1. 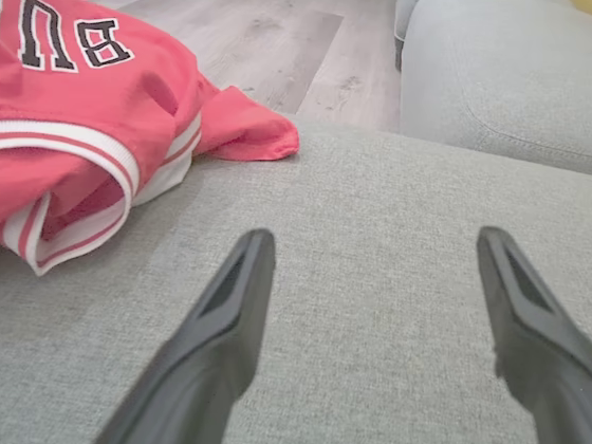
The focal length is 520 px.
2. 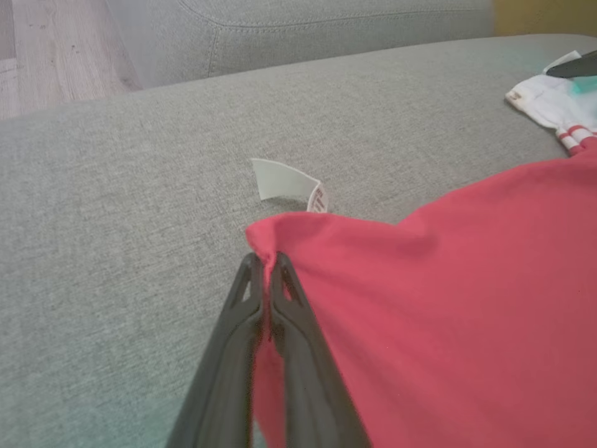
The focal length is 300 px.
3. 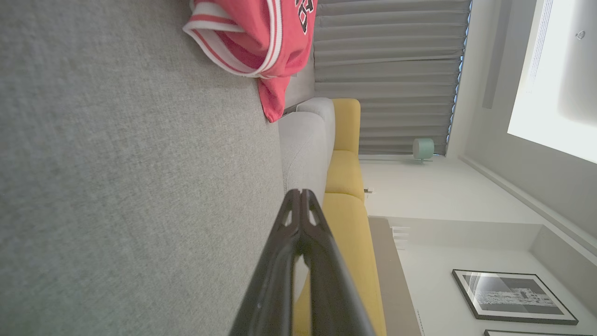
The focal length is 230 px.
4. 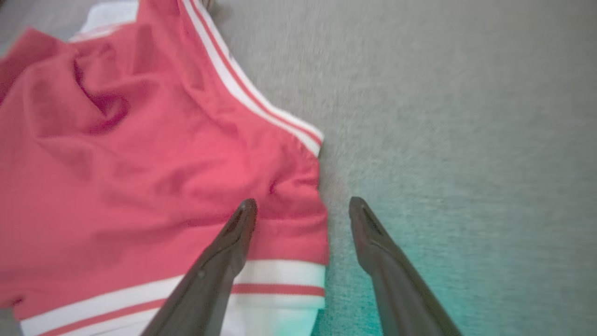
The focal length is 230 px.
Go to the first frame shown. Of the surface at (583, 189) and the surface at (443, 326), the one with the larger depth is the surface at (583, 189).
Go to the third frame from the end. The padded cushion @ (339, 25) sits 15.0in from the camera.
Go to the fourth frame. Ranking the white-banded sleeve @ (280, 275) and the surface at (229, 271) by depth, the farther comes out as the white-banded sleeve @ (280, 275).
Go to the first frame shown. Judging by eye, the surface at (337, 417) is 7.7in from the camera.
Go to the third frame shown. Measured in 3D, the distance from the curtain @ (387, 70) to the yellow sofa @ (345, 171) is 81.0in.
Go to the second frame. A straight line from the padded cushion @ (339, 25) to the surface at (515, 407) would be 16.2in long.
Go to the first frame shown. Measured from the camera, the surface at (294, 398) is 7.9in away.
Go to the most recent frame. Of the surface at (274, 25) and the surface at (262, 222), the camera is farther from the surface at (274, 25).
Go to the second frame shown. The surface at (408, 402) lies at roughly 4.2in from the camera.
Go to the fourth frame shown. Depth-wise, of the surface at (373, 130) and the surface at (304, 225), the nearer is the surface at (304, 225).
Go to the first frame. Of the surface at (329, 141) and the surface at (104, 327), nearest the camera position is the surface at (104, 327).
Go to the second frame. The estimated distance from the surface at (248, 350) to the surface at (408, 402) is 2.8in.
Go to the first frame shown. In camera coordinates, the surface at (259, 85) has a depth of 57.1in.
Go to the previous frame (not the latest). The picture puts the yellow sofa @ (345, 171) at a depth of 85.1in.
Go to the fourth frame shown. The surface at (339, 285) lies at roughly 4.1in from the camera.
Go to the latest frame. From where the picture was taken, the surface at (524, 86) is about 4.8in away.
